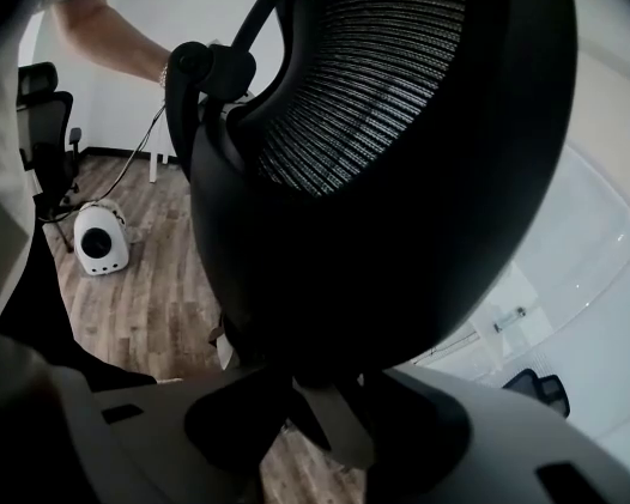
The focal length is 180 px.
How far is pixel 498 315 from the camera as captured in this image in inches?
35.12

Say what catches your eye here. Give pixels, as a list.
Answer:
- backrest (400, 145)

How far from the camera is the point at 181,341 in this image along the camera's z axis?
824mm

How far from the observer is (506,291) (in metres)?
0.89

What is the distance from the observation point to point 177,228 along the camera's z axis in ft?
4.41

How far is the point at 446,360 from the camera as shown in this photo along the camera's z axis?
97.4 centimetres
